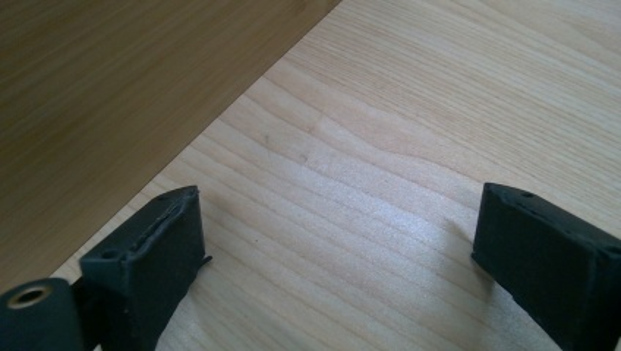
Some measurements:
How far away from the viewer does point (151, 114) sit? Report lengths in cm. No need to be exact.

Approximately 10 centimetres.

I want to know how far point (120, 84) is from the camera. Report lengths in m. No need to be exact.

It's about 0.08 metres away.

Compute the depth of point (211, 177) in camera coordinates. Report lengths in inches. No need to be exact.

The depth is 4 inches.

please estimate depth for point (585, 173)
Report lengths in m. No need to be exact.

Close to 0.11 metres.

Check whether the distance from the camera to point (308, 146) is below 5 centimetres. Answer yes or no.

No.

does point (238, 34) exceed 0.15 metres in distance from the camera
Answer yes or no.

No.

